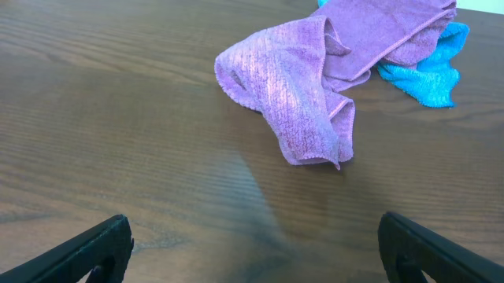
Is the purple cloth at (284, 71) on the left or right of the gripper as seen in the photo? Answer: The purple cloth at (284, 71)? right.
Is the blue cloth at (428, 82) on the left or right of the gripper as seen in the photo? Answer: The blue cloth at (428, 82)? right.
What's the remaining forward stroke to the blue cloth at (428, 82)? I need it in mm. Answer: 246 mm from the fingertips.
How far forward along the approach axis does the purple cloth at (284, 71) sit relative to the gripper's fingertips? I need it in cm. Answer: I'd say 17 cm.
